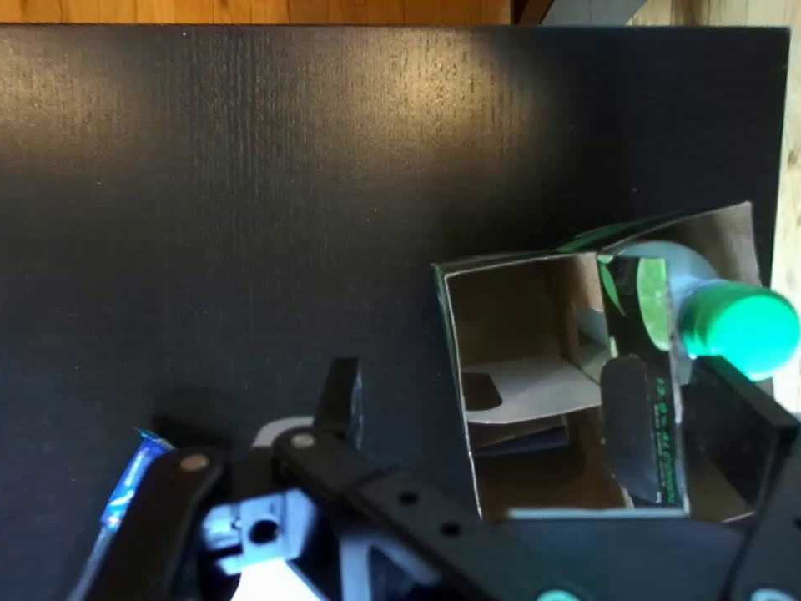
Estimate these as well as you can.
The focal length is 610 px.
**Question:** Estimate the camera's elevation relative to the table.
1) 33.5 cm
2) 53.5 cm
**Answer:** 1

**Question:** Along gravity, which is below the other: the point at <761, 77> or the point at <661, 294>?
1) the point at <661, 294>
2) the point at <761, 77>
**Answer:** 2

